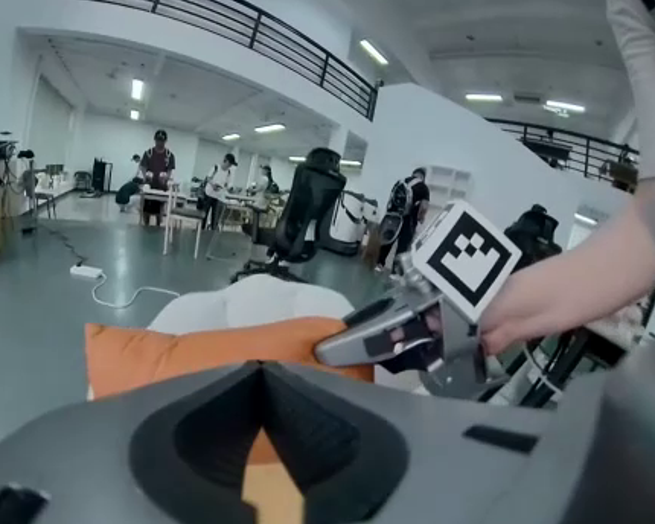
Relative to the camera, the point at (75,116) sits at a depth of 9.9 feet.
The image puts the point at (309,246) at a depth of 5.4 feet.
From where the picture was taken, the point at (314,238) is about 5.4 feet away.
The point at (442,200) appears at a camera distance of 12.4 feet.
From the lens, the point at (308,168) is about 4.6 feet away.
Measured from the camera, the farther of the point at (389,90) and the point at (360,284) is the point at (389,90).
